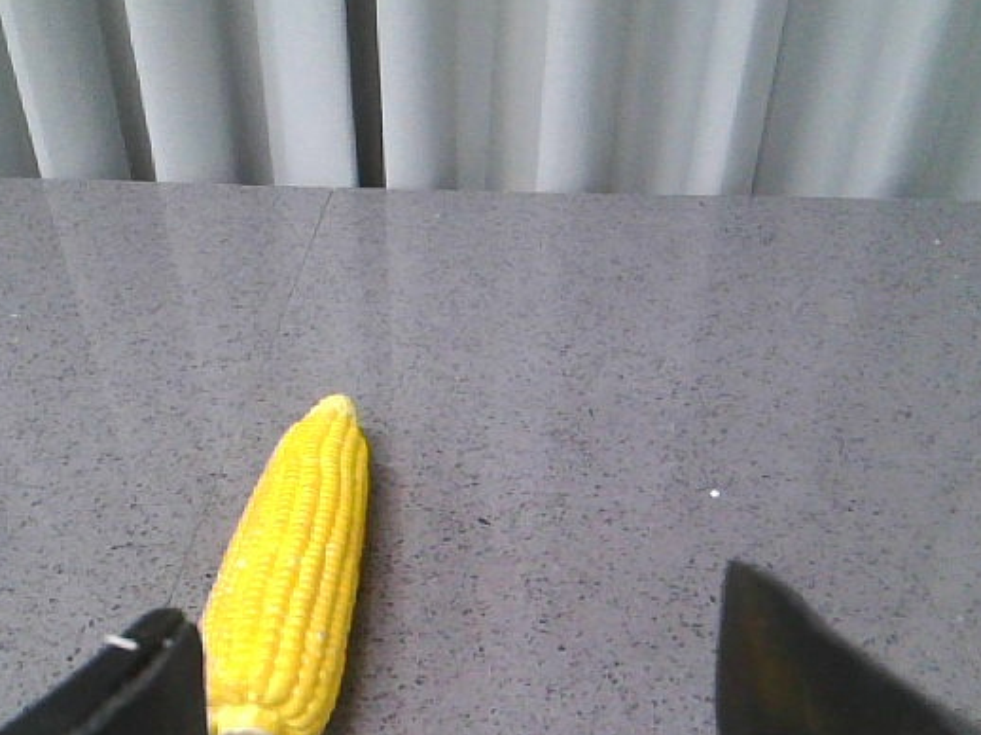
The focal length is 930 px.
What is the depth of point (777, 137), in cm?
70.5
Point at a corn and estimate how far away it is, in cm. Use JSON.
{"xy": [279, 607], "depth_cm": 30.8}
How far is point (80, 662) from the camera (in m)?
0.35
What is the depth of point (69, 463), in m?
0.44
